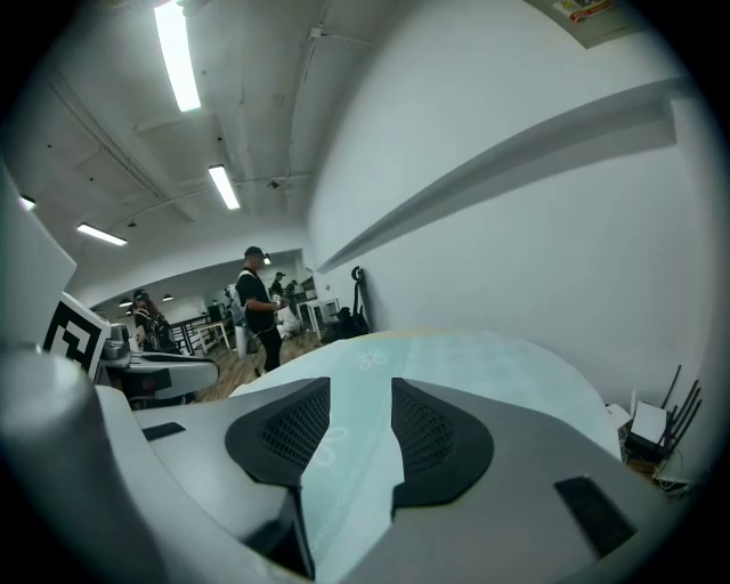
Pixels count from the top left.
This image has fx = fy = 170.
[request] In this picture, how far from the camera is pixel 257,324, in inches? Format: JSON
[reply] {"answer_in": 64.6}
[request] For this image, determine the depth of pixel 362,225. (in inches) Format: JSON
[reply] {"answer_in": 61.1}
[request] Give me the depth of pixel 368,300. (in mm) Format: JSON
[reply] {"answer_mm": 2131}
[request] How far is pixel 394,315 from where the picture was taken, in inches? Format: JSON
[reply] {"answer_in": 67.1}
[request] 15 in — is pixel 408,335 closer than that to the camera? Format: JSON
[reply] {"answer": false}
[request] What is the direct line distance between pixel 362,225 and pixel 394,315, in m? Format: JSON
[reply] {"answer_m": 0.928}
